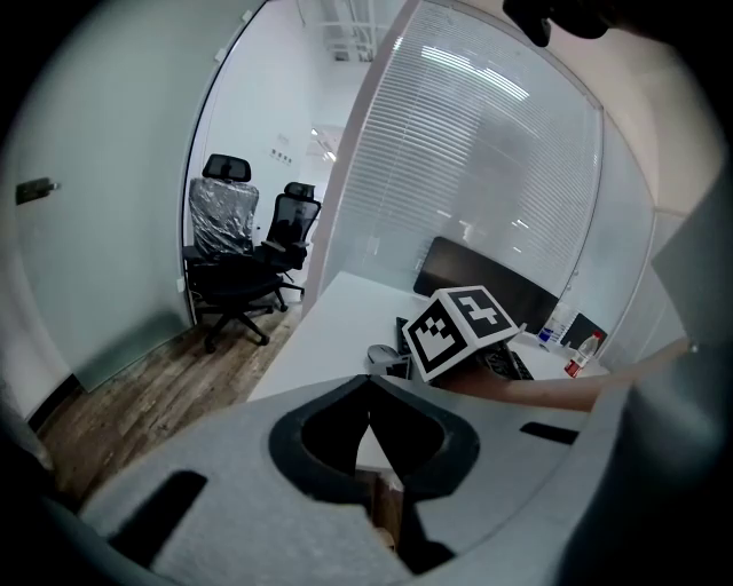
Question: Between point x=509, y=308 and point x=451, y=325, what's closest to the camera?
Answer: point x=451, y=325

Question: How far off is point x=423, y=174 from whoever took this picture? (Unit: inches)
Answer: 21.7 inches

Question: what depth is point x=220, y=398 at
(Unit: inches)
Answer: 26.4 inches

